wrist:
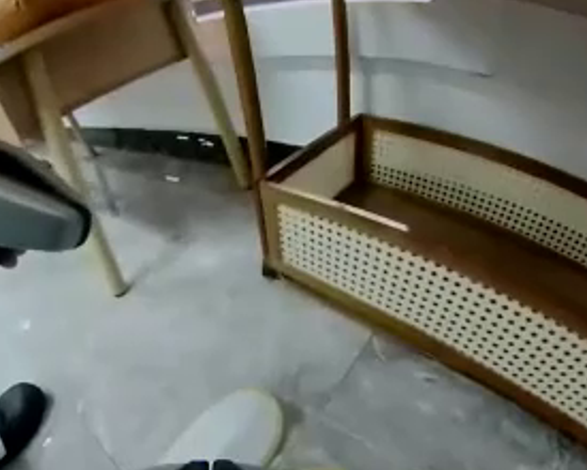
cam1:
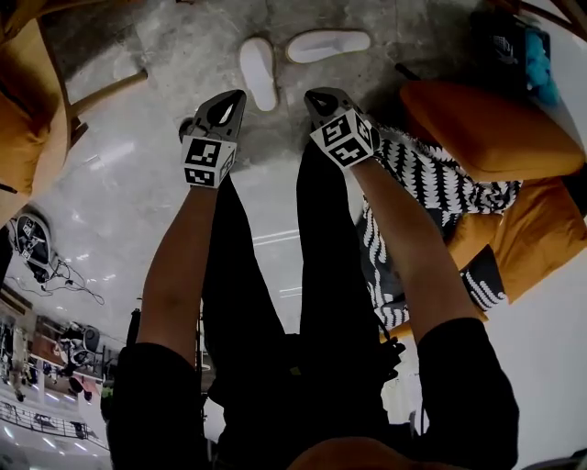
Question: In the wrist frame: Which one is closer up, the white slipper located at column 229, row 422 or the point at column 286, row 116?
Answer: The white slipper located at column 229, row 422.

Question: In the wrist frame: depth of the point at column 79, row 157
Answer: 122.9 cm.

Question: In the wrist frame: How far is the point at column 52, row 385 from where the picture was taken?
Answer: 39.1 cm.

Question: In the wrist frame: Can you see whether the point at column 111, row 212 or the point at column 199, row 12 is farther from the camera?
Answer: The point at column 111, row 212.

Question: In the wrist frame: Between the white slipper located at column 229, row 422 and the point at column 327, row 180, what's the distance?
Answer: 42.2 cm.

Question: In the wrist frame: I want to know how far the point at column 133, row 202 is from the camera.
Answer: 83.5 cm.

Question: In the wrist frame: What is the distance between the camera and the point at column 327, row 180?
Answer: 58.4 cm.

